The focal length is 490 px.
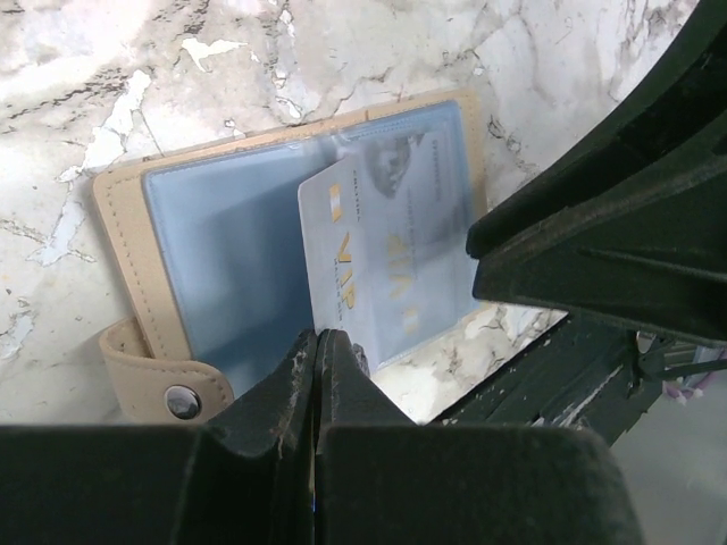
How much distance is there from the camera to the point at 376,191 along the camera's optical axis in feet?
0.612

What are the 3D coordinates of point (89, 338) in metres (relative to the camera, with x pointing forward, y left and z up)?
(0.137, 0.079, -0.019)

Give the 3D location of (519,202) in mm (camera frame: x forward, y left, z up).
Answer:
(178, -56, 25)

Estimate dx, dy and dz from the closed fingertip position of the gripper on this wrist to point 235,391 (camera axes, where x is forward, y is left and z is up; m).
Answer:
(0.013, 0.030, -0.019)

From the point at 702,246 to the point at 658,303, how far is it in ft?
0.070

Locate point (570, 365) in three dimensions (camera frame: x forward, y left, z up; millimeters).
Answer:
(317, -132, -59)

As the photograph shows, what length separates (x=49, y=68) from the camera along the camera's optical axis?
124mm

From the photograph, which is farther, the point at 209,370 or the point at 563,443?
the point at 209,370

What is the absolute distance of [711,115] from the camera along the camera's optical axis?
15.8cm

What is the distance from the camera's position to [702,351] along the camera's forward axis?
390mm

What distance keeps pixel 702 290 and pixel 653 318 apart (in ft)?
0.052

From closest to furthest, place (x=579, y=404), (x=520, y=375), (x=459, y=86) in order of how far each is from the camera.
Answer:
(x=459, y=86), (x=520, y=375), (x=579, y=404)

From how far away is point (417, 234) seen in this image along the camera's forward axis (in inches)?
8.01

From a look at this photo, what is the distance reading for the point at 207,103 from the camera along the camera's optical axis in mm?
151

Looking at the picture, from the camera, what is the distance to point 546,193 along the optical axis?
174mm

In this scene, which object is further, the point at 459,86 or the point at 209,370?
the point at 459,86

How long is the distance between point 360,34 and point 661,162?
0.369 feet

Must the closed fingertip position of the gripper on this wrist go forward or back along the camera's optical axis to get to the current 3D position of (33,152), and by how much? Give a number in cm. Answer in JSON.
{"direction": "back", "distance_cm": 2.5}

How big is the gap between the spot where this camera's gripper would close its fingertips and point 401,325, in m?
0.064

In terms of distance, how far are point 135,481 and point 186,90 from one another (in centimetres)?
14.0

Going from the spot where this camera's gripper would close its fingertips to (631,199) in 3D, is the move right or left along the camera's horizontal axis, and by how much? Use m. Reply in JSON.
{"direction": "right", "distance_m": 0.086}

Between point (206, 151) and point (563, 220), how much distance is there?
11.1cm

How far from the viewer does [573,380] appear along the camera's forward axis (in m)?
0.320

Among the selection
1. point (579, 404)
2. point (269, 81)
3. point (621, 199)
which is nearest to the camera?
point (621, 199)

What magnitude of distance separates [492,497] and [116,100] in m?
0.144

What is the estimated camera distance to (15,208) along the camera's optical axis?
12.3 cm
